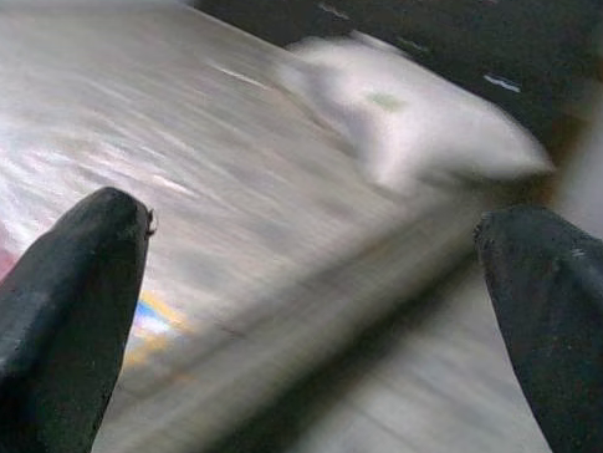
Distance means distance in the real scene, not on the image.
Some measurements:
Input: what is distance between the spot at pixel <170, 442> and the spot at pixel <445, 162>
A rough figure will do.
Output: 681 millimeters.
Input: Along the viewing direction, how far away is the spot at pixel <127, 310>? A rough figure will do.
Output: 89 millimeters.
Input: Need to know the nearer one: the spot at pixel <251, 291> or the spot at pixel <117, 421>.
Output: The spot at pixel <117, 421>.
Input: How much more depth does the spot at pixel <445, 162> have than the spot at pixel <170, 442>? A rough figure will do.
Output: 365 millimeters.
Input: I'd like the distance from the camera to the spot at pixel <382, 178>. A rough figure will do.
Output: 968 millimeters.
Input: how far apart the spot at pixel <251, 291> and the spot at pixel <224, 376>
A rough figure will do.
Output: 109 millimeters.
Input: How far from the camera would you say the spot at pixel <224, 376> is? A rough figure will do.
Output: 632 millimeters.
